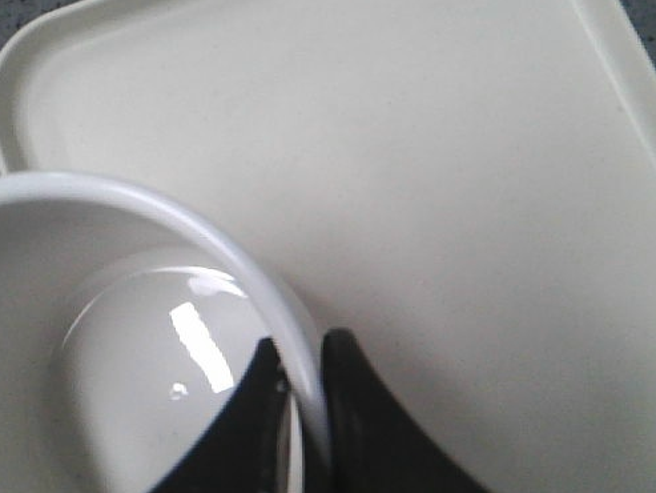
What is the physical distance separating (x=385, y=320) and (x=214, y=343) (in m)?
0.068

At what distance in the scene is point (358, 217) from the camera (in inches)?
9.07

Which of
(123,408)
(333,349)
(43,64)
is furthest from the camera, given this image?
(43,64)

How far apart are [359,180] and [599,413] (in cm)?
11.1

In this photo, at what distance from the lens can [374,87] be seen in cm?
23.6

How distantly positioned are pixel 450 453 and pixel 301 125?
0.122m

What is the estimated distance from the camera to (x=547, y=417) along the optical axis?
226mm

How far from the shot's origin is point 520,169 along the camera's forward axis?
235 mm

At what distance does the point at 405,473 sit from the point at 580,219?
0.182 metres

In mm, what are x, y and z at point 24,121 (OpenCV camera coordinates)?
(-105, -43, 223)

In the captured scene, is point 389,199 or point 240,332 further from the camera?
point 389,199

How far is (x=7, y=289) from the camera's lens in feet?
0.494

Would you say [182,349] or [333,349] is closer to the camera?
[333,349]

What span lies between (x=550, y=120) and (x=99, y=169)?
16.2cm

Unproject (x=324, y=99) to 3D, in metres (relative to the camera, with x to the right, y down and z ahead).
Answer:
(-0.001, -0.053, 0.234)

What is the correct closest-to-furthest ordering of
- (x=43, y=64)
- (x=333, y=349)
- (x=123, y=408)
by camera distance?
(x=333, y=349) < (x=123, y=408) < (x=43, y=64)

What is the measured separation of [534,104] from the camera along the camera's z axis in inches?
9.38

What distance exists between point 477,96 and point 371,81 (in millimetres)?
38

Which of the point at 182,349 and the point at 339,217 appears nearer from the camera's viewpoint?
the point at 182,349

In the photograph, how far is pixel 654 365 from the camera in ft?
0.754

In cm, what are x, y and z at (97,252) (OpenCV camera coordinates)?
(-5.8, 0.1, 16.3)

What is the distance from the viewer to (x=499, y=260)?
231 millimetres

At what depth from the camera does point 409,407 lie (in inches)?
8.83
